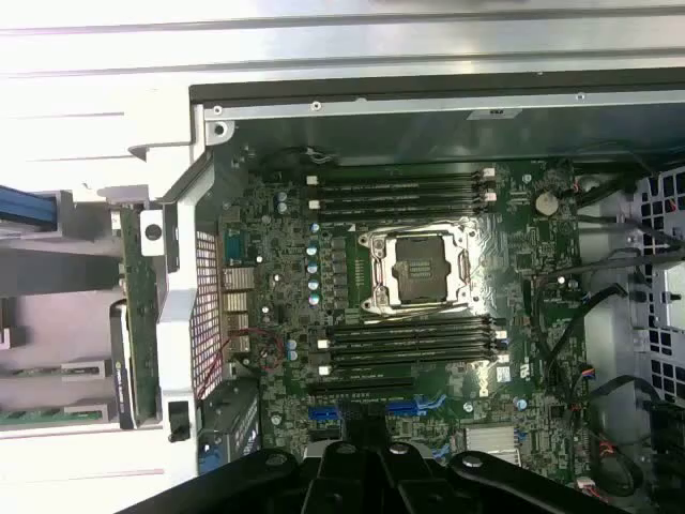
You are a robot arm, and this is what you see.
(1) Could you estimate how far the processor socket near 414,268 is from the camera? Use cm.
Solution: 36.0 cm.
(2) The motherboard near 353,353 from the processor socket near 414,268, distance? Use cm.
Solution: 8.9 cm.
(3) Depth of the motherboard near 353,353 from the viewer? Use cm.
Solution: 35.8 cm.
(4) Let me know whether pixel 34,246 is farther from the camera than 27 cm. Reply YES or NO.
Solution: YES.
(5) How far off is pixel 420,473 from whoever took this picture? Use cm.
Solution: 9.6 cm.
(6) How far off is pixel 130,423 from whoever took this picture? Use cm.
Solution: 29.9 cm.
